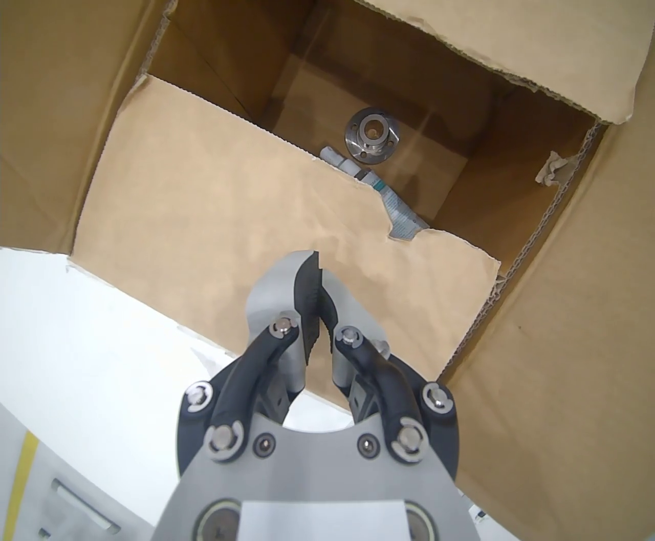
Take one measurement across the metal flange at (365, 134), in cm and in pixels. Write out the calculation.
Real span ≈ 5.8 cm
Edge pixels: (346, 126), (396, 148)
Apparent span = √((396 - 346)² + (148 - 126)²) = 55 px
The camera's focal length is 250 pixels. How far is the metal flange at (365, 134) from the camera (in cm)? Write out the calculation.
Distance = focal length · real span / apparent span = 250 · 5.8 / 55 = 26.4 cm
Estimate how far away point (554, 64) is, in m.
0.096
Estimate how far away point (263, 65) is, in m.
0.214
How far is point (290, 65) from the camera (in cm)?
25.4
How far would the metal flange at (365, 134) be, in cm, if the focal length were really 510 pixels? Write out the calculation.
Distance = focal length · real span / apparent span = 510 · 5.8 / 55 = 53.8 cm
